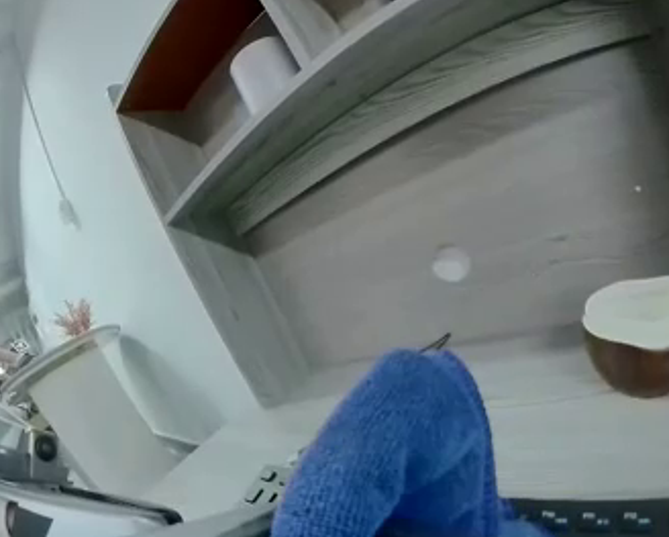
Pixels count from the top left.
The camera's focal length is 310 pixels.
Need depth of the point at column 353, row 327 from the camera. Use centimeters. It's about 49.3 centimeters away.
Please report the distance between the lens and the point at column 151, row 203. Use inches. I'd say 17.4 inches.
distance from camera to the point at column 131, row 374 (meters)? I'd estimate 1.409 meters.
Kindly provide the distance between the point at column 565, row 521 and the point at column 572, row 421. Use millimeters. Close to 116 millimeters.
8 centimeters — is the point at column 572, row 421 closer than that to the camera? no
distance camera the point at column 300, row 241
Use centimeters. 50.0 centimeters from the camera.
